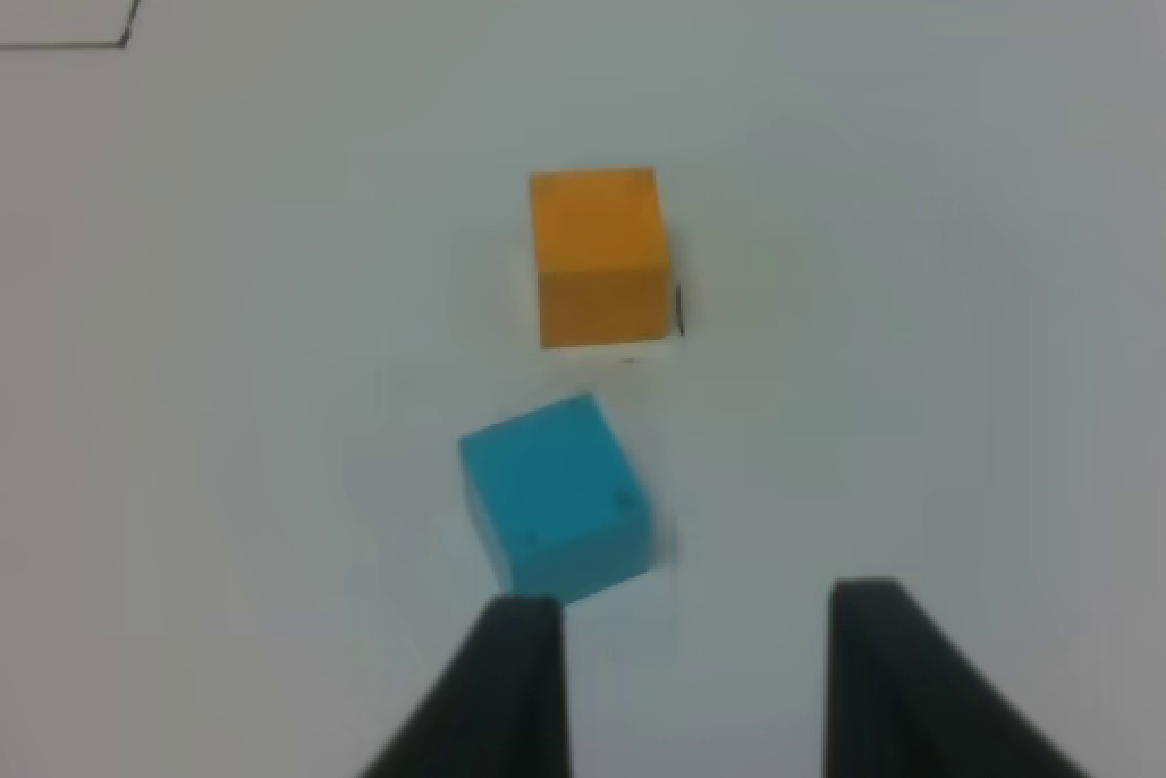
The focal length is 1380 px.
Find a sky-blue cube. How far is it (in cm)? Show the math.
Location: (559, 502)
Edges: (523, 416), (593, 590)
Apparent size = sqrt((593 - 523)^2 + (590 - 416)^2) = 188 px
True size ≈ 5.3 cm
Depth = focal length * true size / apparent size = 1380 * 5.3 / 188 = 38.9 cm
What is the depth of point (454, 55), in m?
0.526
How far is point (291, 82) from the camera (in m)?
0.513
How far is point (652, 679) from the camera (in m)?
0.375
